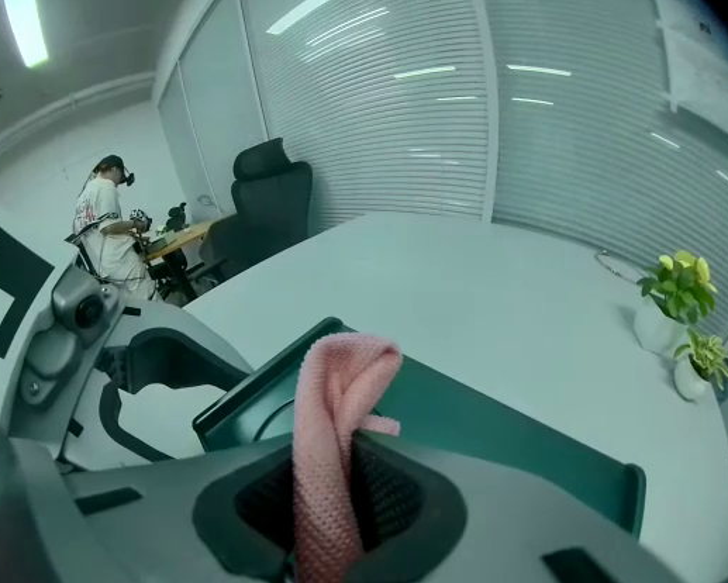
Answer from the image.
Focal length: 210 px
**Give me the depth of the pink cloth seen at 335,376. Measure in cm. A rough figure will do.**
9 cm.

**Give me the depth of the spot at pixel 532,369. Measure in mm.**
I'd say 191 mm.

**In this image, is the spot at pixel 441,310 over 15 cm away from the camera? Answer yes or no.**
Yes

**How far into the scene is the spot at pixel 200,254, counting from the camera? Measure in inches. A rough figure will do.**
Looks like 44 in.

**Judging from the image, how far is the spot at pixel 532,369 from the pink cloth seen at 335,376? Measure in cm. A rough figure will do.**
Around 22 cm, point to point.

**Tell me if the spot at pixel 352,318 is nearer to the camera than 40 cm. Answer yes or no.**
Yes

